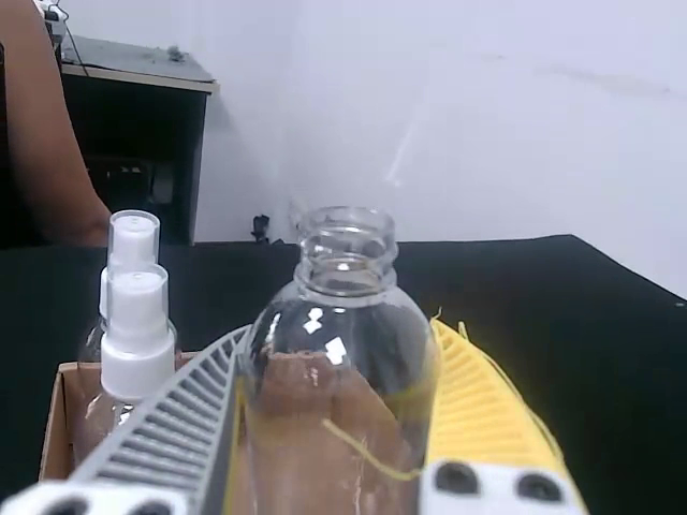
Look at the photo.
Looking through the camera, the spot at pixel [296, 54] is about 173.1 centimetres away.
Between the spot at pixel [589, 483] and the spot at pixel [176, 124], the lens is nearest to the spot at pixel [589, 483].
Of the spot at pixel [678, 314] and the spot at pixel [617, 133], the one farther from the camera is the spot at pixel [617, 133].
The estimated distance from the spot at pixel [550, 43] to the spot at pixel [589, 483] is 73.7 centimetres.
